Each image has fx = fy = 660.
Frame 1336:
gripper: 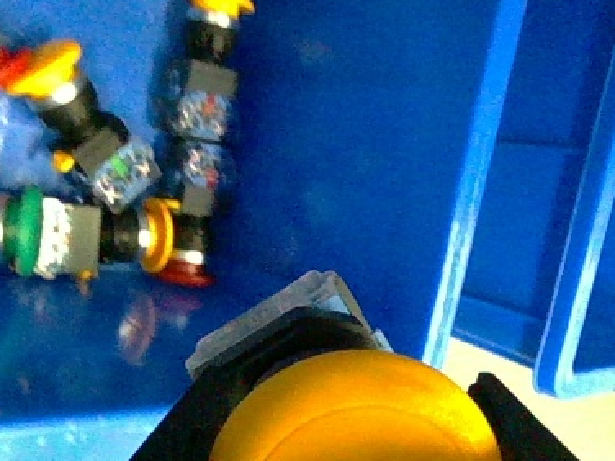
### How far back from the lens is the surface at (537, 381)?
Close to 38.8 cm.

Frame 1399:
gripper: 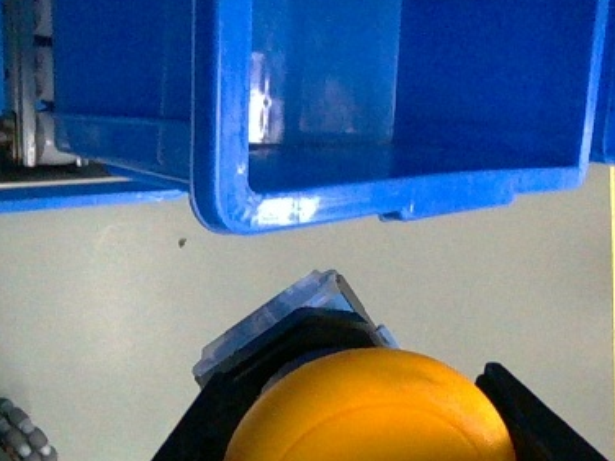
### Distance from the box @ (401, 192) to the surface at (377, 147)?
That's roughly 21.7 cm.

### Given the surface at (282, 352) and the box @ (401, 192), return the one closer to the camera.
The nearer one is the surface at (282, 352).

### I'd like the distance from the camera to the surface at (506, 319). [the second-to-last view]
40.7 cm, roughly.

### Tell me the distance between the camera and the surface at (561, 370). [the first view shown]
I'd say 38.4 cm.

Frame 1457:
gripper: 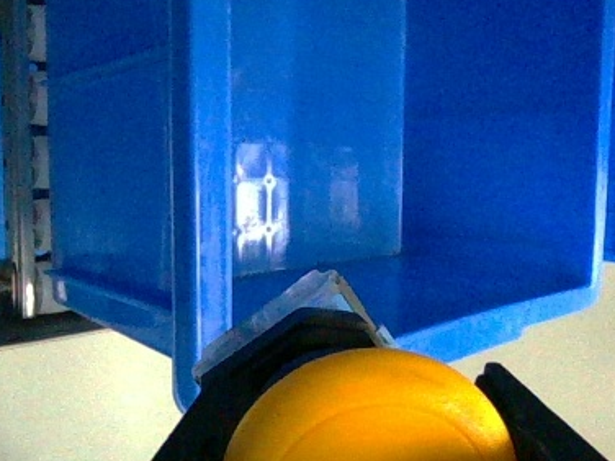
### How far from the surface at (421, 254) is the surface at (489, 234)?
6.2 cm or so.

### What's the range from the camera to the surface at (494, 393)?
It's 8.9 cm away.

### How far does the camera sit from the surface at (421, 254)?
I'd say 55.3 cm.

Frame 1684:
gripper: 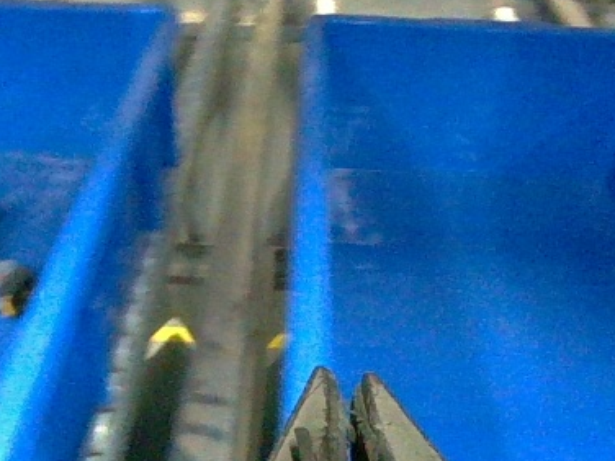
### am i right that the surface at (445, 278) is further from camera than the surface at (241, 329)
yes

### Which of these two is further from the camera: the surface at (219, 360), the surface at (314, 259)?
That's the surface at (219, 360).

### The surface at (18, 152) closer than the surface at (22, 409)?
no

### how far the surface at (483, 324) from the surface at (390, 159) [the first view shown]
~17.0 cm

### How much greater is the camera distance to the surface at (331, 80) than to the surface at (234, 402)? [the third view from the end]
The surface at (331, 80) is farther by 44.7 cm.

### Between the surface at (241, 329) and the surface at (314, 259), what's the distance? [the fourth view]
The distance is about 15.8 cm.

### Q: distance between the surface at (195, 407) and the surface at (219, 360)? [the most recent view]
I get 4.7 cm.

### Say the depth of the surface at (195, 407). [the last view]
46.0 cm, roughly.

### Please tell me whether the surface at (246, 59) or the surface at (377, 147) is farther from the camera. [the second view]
The more distant is the surface at (377, 147).

